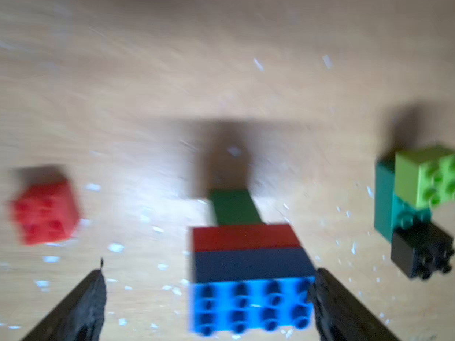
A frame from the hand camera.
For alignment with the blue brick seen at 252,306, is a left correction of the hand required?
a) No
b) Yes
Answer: a)
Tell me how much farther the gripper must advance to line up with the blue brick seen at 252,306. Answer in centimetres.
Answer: 1.1 centimetres
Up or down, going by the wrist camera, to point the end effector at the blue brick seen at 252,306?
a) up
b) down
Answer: b)
